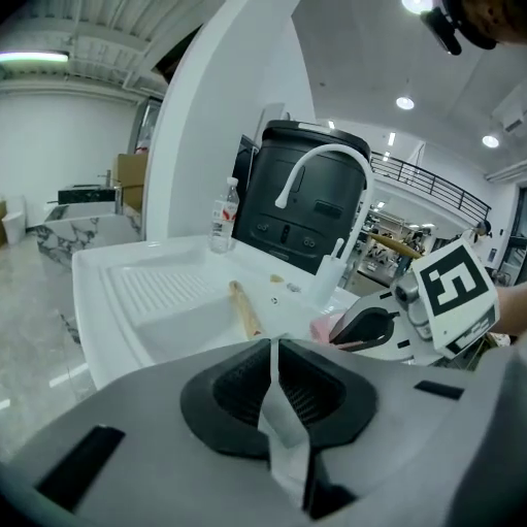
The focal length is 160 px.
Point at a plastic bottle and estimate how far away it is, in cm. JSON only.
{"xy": [225, 209], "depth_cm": 42.5}
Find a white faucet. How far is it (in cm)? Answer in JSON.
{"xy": [332, 266], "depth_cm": 33.7}
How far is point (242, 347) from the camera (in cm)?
8.9
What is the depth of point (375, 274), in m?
1.00
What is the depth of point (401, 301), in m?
0.14
